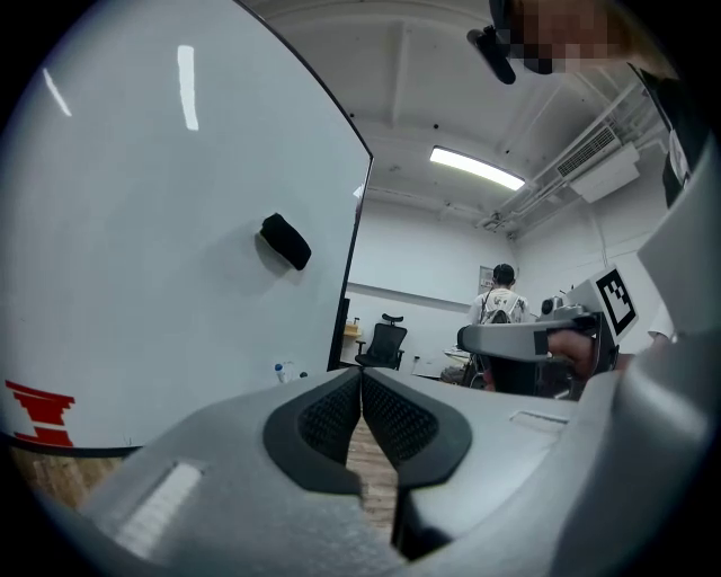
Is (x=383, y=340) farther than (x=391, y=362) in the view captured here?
Yes

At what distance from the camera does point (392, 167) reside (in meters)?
2.395

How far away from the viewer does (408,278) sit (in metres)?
2.829

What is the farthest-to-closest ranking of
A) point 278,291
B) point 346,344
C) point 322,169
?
point 346,344
point 322,169
point 278,291

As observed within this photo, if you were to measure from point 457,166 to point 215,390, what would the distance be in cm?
245.8

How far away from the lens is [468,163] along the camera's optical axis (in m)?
1.447

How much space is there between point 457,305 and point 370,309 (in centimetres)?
155.9

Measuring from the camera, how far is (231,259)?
0.783 ft

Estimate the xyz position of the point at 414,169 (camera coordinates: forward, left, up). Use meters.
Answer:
(2.321, -0.864, 1.870)

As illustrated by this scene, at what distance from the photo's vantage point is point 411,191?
2654mm

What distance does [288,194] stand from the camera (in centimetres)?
31.4

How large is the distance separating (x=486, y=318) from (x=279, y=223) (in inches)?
55.04

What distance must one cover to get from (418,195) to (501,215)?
1.520m

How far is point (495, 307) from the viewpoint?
1083mm

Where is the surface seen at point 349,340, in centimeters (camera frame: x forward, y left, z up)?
(264.4, 15.8, -86.6)

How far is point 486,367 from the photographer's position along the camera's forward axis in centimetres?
14.5

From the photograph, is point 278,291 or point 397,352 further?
point 397,352

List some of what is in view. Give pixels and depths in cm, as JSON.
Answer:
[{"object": "black eraser", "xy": [285, 241], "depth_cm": 28.8}, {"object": "person", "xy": [501, 302], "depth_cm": 107.3}]
